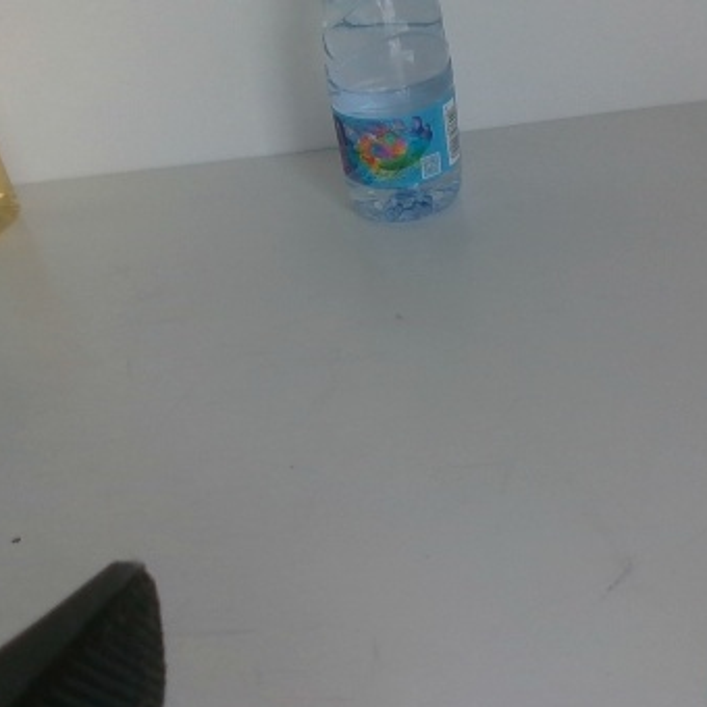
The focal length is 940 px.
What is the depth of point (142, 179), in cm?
61.2
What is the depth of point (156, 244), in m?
0.533
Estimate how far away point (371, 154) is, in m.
0.495
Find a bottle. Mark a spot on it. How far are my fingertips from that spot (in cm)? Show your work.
Where the fingertips would meet: pixel (445, 623), depth ~ 11.9 cm
Bottle: pixel (385, 42), depth ~ 46.7 cm
Ahead = object depth - fingertip depth = 46.7 - 11.9 = 34.8 cm
Right of the fingertips ~ -1.0 cm
Down from the fingertips ~ -19.5 cm
Total distance = sqrt(ahead**2 + right**2 + down**2) = sqrt(34.8**2 + (-1.0)**2 + (-19.5)**2) = 39.9 cm
